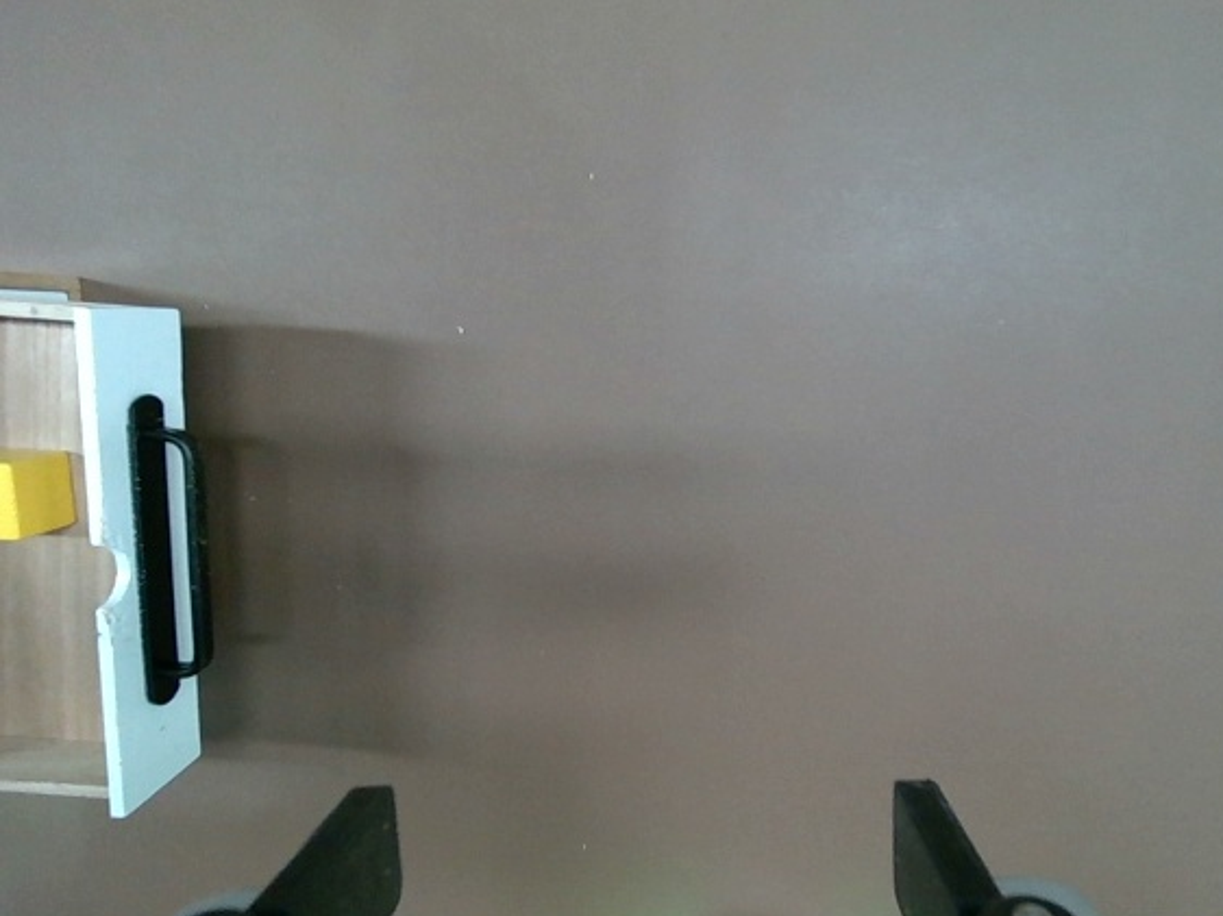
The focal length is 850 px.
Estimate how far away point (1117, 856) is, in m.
0.673
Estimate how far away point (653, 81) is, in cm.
58.8
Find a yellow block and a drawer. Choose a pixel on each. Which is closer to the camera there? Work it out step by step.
Yellow block: pixel (35, 479), depth ≈ 52.5 cm
Drawer: pixel (66, 725), depth ≈ 59.6 cm
Comparison: 52.5 < 59.6
Closer: yellow block
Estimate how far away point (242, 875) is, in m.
0.758
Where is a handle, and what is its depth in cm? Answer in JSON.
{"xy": [153, 436], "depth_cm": 51.5}
